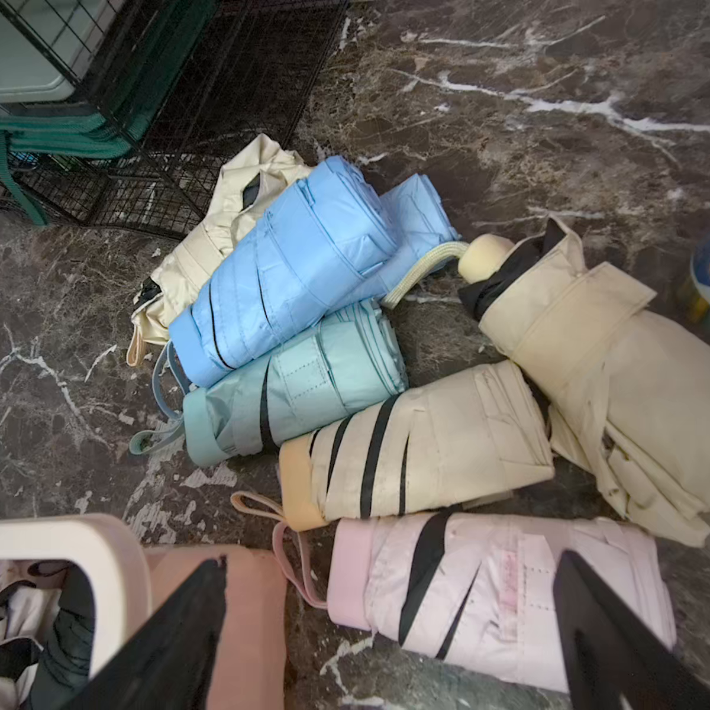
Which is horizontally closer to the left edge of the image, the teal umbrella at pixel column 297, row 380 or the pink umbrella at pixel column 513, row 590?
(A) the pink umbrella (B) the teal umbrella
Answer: (B) the teal umbrella
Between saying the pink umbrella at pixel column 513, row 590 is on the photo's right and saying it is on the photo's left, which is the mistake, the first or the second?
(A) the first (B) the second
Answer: (B) the second
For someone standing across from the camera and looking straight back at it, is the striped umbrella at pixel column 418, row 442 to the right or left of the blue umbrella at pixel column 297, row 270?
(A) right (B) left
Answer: (B) left
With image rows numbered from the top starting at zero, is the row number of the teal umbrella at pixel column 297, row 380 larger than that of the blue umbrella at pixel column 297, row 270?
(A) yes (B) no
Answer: (A) yes
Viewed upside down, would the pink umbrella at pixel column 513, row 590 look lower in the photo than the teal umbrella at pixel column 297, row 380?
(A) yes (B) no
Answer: (B) no
